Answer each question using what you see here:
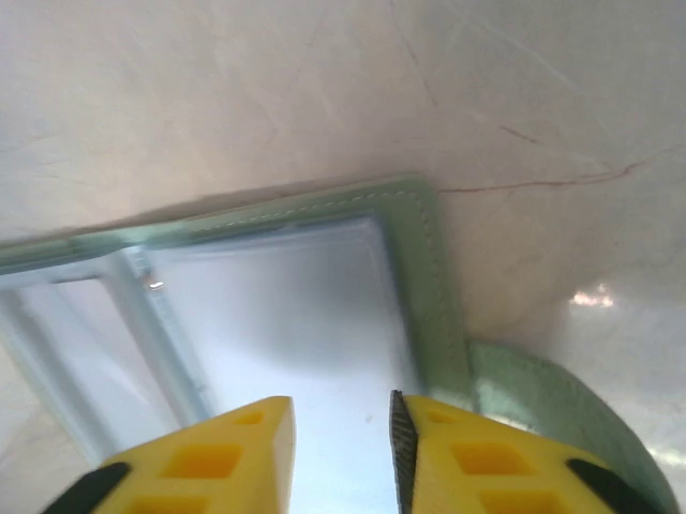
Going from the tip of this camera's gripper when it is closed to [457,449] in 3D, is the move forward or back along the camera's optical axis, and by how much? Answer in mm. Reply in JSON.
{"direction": "back", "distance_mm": 25}

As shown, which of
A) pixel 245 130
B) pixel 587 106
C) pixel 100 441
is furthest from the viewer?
pixel 100 441

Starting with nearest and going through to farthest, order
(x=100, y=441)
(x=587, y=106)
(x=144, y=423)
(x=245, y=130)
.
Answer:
(x=587, y=106) < (x=245, y=130) < (x=144, y=423) < (x=100, y=441)

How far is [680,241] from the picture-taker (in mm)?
73

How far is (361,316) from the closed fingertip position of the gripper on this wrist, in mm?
23

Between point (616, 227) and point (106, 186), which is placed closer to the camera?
point (616, 227)

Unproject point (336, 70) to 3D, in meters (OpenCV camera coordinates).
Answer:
(0.000, -0.035, 0.078)

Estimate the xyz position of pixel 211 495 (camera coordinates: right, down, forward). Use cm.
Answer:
(-1.7, 3.2, 5.6)

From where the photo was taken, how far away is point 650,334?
0.08m

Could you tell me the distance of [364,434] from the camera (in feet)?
0.39

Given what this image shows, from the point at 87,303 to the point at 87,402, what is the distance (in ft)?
0.18

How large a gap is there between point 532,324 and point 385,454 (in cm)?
5.9

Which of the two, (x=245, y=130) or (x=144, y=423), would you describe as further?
(x=144, y=423)

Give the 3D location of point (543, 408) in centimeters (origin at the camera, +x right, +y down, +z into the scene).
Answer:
(4.7, 3.5, 9.6)

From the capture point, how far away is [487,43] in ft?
0.22

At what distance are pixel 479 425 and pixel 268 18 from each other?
82 millimetres

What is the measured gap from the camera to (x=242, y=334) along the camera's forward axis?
114 millimetres

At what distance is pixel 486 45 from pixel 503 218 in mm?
31

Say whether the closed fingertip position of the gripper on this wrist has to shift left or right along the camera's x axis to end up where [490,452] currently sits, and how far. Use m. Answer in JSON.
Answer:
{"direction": "right", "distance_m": 0.024}

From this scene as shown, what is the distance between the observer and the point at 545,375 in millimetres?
93

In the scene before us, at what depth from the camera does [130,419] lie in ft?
0.49

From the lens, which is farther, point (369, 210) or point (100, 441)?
point (100, 441)

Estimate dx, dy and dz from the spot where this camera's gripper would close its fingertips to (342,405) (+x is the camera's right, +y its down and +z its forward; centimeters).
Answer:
(0.0, 0.5, 2.2)

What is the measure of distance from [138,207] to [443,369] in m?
0.09

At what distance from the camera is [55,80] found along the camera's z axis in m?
0.10

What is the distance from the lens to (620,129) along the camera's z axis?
0.224 ft

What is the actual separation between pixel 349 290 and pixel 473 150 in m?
0.04
